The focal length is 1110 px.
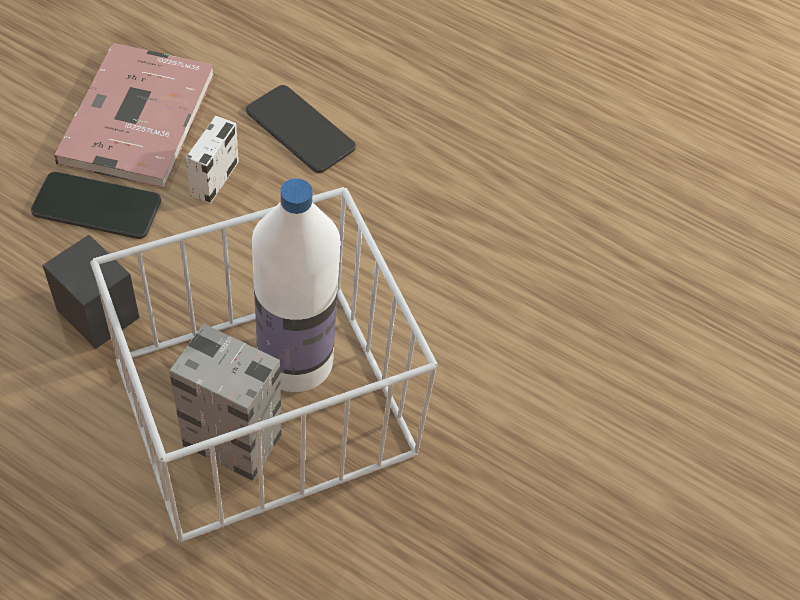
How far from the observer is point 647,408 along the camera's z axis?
1298 mm

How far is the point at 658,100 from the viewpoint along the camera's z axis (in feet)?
5.181

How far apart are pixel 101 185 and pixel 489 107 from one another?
0.537 metres

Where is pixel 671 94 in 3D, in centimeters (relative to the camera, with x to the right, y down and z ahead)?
(38.9, -29.4, 158.8)

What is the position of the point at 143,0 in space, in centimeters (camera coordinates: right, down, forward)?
(-37.2, -43.4, 160.7)

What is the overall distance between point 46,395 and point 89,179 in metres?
0.307

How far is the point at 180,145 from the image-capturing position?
145.4 centimetres

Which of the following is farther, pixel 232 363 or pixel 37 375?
pixel 37 375

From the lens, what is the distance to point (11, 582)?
3.692 ft

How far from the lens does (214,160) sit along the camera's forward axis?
53.85 inches

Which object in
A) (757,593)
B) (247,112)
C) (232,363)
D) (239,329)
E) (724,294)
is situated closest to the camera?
(232,363)

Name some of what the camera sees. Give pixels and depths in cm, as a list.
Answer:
- book [135,115]: 145.9 cm
- box [226,397]: 107.3 cm

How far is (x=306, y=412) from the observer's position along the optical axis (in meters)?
1.037

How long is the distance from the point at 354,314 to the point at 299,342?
0.144 m

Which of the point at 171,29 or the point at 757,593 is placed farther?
the point at 171,29

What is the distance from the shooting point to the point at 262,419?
1.136 metres

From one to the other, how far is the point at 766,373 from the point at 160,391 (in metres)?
0.719

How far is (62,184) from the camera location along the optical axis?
1.400 meters
